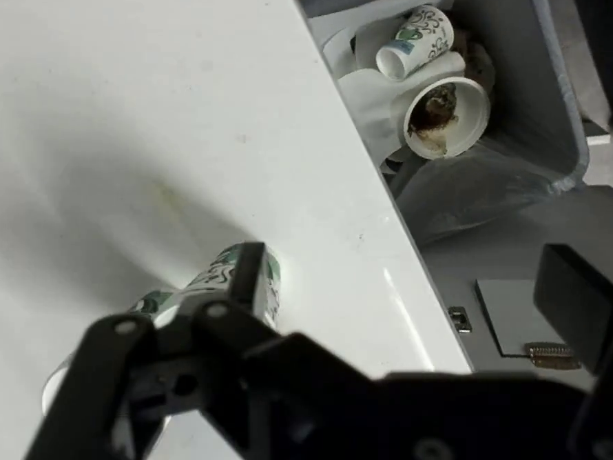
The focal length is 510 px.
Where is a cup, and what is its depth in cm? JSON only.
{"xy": [421, 41], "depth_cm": 76.6}
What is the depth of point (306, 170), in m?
0.424
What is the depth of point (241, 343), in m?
0.102
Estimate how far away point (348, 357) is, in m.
0.477
